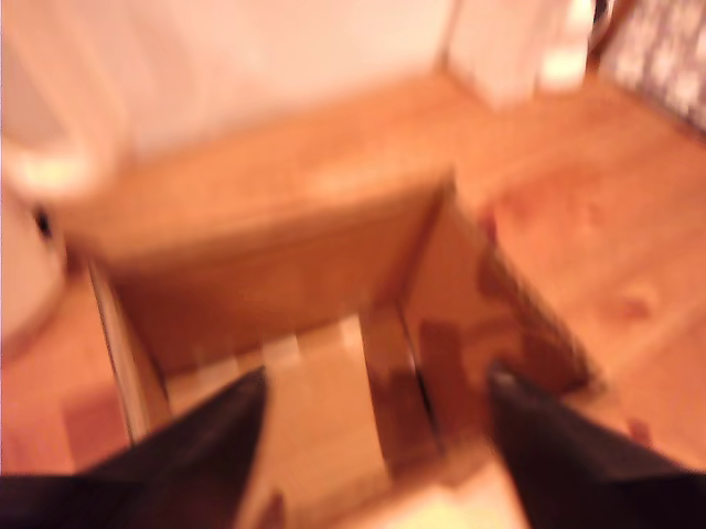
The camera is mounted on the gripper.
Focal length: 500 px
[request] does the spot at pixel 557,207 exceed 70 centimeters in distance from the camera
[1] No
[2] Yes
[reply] 1
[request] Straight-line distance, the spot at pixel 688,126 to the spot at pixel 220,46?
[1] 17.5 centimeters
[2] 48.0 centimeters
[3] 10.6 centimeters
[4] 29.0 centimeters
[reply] 2
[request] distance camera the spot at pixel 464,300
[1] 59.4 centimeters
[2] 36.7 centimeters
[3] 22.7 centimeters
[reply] 3
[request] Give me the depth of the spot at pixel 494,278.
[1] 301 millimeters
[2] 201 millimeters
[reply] 2
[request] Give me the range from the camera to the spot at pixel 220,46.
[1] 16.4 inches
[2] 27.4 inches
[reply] 1
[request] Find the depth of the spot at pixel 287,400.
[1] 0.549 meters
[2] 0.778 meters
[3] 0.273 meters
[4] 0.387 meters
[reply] 3
